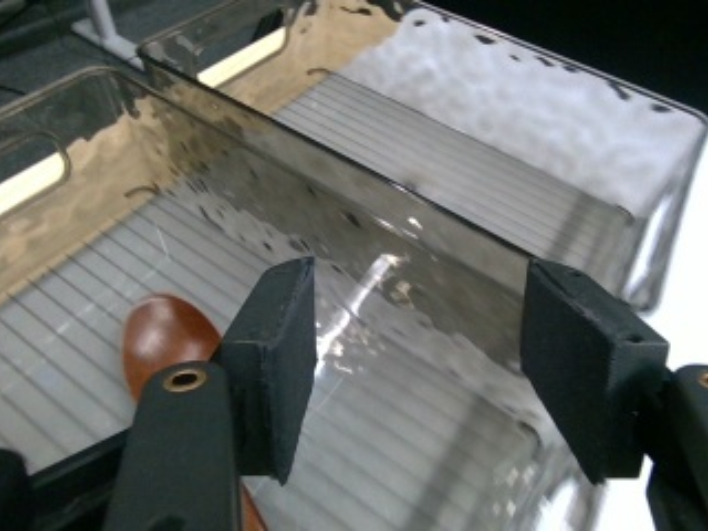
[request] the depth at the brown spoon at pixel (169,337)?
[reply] 0.207m
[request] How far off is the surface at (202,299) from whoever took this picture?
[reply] 0.240m
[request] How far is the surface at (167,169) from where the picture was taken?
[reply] 0.270m
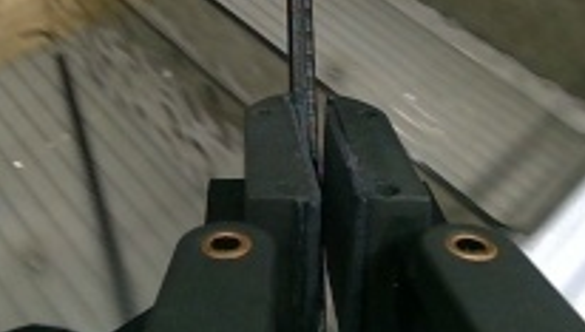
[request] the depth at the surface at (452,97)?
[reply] 0.338m
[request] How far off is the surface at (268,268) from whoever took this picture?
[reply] 0.069m
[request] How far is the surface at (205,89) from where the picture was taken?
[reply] 0.233m
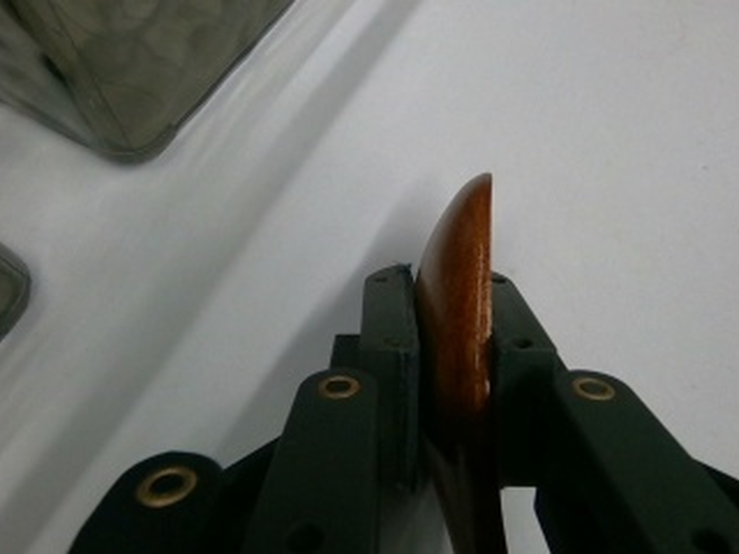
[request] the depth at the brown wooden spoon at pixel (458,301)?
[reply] 0.080m
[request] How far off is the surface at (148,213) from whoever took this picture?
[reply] 0.122m
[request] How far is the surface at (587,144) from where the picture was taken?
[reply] 0.143m
